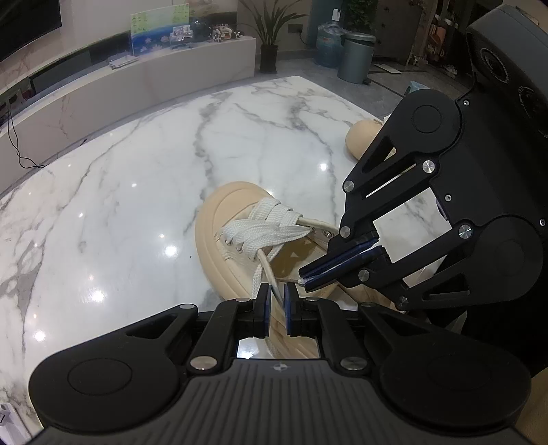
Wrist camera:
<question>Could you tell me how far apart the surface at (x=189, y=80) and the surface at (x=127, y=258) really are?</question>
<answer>142.4 centimeters</answer>
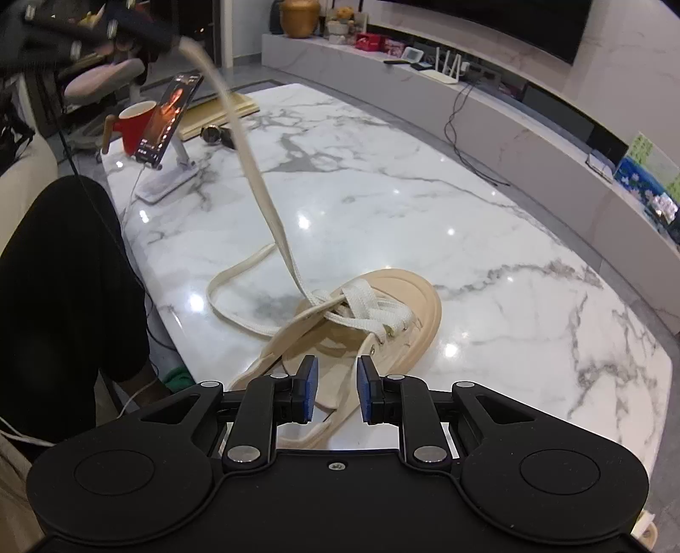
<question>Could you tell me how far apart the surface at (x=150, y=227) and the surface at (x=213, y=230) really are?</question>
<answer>10.2 centimeters</answer>
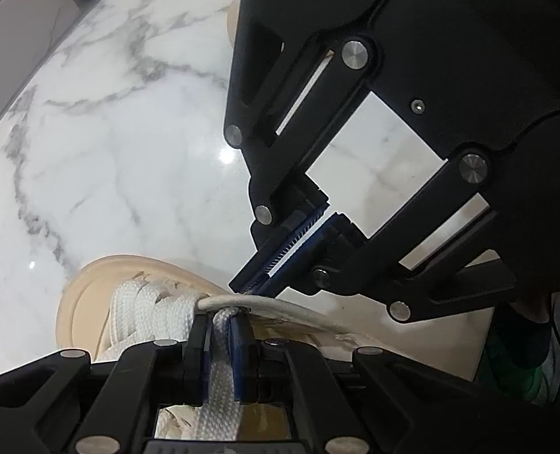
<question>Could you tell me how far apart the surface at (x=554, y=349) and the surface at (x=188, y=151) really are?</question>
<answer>57.2 centimeters</answer>
